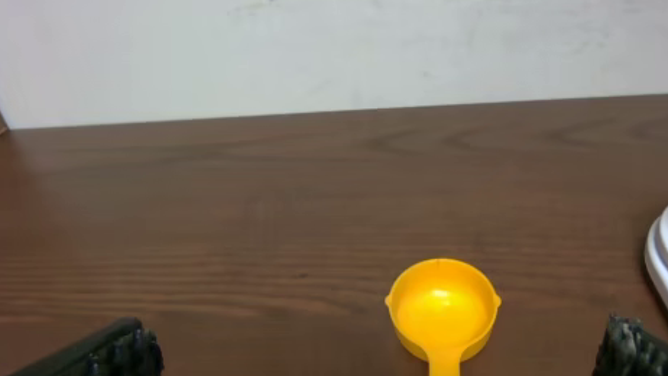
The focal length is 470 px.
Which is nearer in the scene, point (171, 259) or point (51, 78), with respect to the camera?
point (171, 259)

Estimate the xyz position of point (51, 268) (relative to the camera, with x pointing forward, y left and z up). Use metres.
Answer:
(0.414, 0.234, -0.067)

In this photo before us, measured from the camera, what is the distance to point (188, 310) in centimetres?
34.8

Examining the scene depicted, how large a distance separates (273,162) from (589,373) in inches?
14.35

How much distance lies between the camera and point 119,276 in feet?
1.284

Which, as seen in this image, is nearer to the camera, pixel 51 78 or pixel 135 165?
pixel 135 165

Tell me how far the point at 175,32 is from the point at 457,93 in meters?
0.355

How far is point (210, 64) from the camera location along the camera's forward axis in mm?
606

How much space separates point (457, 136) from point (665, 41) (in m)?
0.279

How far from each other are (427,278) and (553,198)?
0.170m

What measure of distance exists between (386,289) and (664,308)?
0.603ft

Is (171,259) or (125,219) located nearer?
(171,259)

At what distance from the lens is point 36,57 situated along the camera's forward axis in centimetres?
62.9

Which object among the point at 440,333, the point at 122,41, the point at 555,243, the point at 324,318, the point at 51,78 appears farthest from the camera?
the point at 51,78

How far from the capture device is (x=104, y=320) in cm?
35.2

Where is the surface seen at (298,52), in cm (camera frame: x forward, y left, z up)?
(58.3, 4.2, 16.6)

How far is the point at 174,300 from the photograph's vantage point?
1.177 feet

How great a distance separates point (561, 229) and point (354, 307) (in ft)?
0.592

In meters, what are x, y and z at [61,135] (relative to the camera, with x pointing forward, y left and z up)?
(0.665, 0.364, 0.071)

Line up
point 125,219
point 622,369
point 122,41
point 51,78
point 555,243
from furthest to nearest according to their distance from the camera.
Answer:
point 51,78, point 122,41, point 125,219, point 555,243, point 622,369

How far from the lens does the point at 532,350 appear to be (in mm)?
275

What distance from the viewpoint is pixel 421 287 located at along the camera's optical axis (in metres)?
0.305

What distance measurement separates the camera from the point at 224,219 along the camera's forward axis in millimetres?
442
